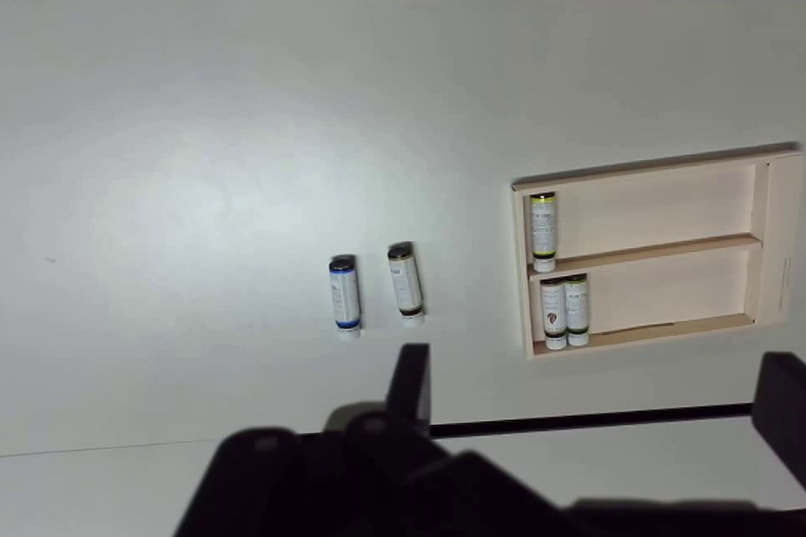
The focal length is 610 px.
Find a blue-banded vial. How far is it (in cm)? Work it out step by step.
Position in the image: (345, 294)
Endpoints: (341, 255), (349, 330)
Size in pixels = sqrt((349 - 341)**2 + (330 - 255)**2) = 75 px
Real size ~ 7.4 cm
Depth = focal length * real size / size in pixels = 610 * 7.4 / 75 = 60.2 cm
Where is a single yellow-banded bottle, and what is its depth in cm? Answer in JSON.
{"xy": [545, 226], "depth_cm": 58.5}
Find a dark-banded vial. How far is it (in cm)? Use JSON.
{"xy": [406, 281], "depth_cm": 58.3}
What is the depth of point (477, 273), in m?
0.61
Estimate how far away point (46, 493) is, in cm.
63.3
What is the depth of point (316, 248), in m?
0.58
